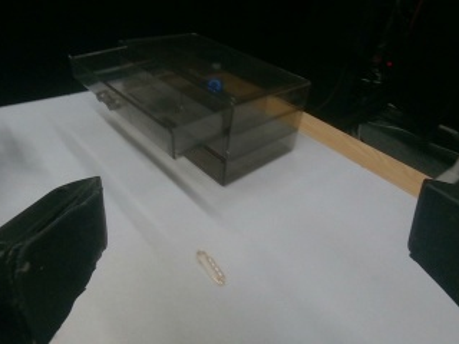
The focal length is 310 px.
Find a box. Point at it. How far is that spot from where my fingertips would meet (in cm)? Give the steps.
Where the fingertips would meet: pixel (249, 190), depth ≈ 11.2 cm
Box: pixel (220, 102), depth ≈ 31.2 cm
Ahead = object depth − fingertip depth = 31.2 − 11.2 = 20.0 cm
Right of the fingertips ≈ -1.3 cm
Down from the fingertips ≈ -7.6 cm
Distance = √(ahead² + right² + down²) = √(20.0² + (-1.3)² + (-7.6)²) = 21.4 cm
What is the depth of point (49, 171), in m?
0.360
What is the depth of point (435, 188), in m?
0.080
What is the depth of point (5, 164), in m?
0.363
